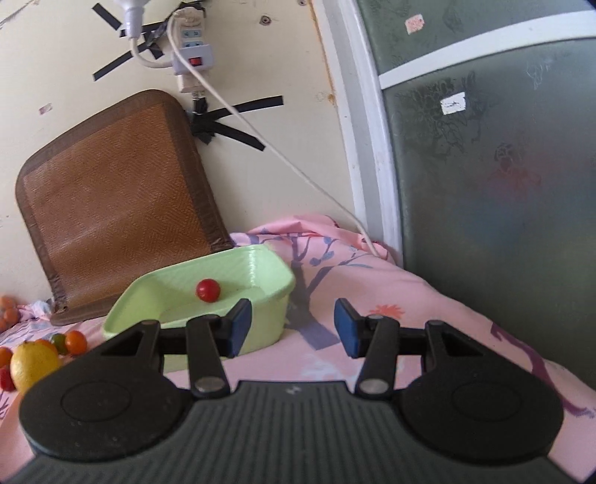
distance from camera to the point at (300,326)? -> ~24.0 centimeters
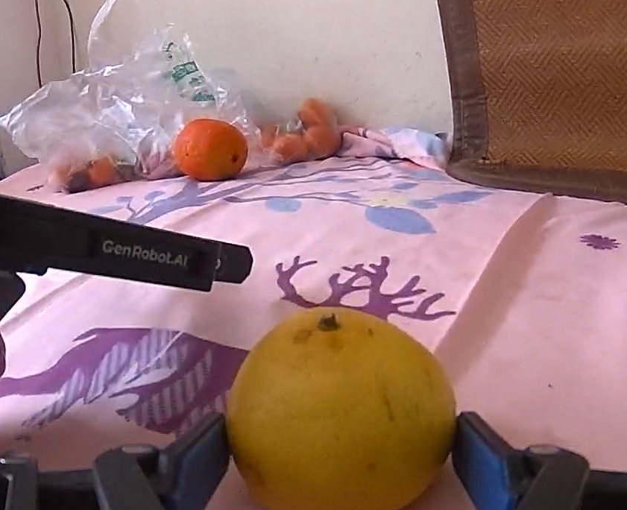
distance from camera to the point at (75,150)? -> ~57.4 centimeters
